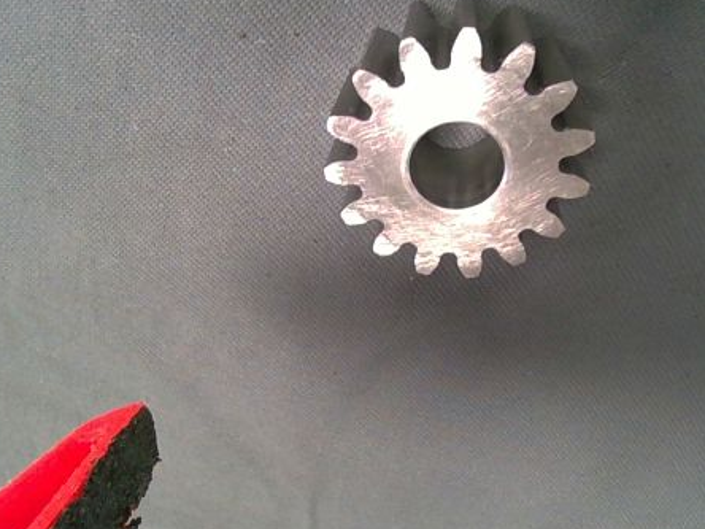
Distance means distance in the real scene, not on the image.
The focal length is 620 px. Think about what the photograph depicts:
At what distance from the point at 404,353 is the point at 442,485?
0.05 meters

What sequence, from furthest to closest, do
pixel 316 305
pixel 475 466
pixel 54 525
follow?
pixel 475 466 → pixel 316 305 → pixel 54 525

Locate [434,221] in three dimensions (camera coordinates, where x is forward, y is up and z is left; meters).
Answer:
(0.102, 0.007, -0.014)

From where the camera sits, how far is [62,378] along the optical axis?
0.561 feet

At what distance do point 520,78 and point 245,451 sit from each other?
135 millimetres

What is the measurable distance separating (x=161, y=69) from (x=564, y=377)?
11.4cm

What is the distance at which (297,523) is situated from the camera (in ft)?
0.64

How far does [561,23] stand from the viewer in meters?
0.10

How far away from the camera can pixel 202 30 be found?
0.11 m

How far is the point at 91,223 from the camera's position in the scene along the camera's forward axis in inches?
5.56

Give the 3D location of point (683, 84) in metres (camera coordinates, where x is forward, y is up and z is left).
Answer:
(0.107, 0.032, -0.060)

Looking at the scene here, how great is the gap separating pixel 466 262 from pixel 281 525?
0.13m

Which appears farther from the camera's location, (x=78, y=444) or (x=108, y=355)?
(x=108, y=355)

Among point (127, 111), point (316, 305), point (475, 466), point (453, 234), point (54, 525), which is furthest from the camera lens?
point (475, 466)

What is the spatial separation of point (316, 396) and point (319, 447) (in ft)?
0.07

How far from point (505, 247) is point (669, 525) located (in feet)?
0.42

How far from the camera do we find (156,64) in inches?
4.68

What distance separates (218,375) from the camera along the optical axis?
16.3 centimetres

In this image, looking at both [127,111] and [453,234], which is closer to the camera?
[453,234]

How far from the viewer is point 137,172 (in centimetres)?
13.2

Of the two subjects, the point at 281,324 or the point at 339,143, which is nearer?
the point at 339,143

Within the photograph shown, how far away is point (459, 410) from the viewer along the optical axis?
0.16 meters

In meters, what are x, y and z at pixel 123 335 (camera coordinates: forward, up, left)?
(0.159, -0.018, 0.058)
